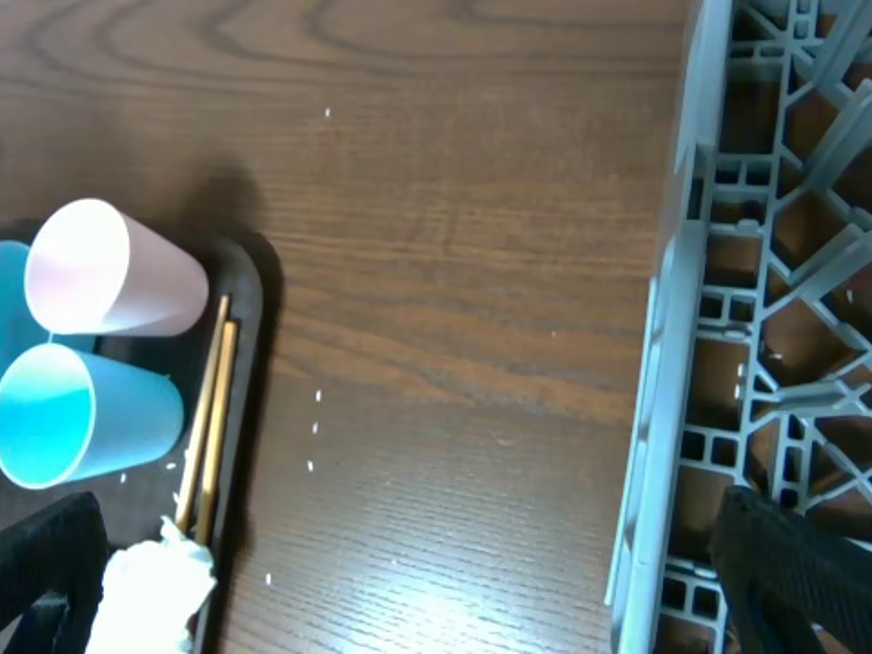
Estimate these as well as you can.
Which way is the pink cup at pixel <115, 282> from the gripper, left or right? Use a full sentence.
The pink cup at pixel <115, 282> lies to the gripper's left.
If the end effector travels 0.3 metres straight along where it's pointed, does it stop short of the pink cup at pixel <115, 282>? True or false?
false
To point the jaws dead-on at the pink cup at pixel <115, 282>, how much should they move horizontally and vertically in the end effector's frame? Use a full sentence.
The in-plane displacement from the gripper axis to the pink cup at pixel <115, 282> amounts to 0.165 metres left and 0.041 metres down.
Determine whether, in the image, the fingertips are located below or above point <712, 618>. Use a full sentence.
The fingertips appear above point <712, 618> in the image.
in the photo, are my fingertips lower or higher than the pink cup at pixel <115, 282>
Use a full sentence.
The fingertips are lower in the photo.
